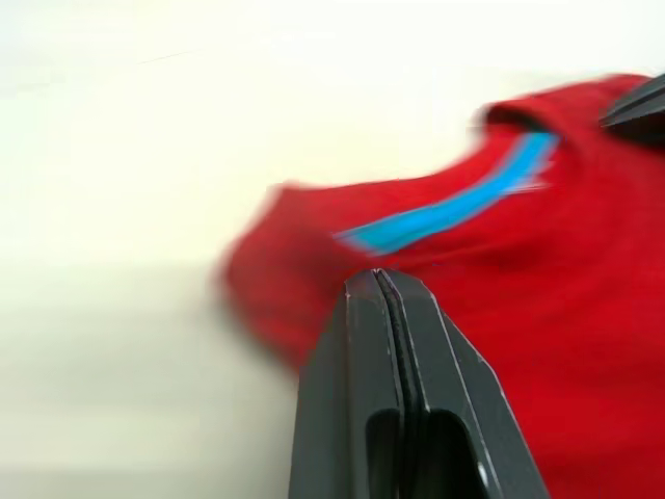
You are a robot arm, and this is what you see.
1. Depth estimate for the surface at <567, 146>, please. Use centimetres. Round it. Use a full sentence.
The distance between the lens and the surface at <567, 146> is 16 cm.
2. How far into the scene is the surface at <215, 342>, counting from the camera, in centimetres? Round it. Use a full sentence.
The z-distance from the camera to the surface at <215, 342> is 10 cm.
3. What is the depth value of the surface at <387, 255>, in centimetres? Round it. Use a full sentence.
The distance from the camera to the surface at <387, 255> is 11 cm.
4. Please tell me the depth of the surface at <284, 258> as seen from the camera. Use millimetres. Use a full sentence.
The distance from the camera to the surface at <284, 258> is 104 mm.
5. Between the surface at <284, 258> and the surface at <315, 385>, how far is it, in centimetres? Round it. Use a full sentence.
A straight line from the surface at <315, 385> to the surface at <284, 258> would be 5 cm long.
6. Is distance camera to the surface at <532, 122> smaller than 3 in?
No
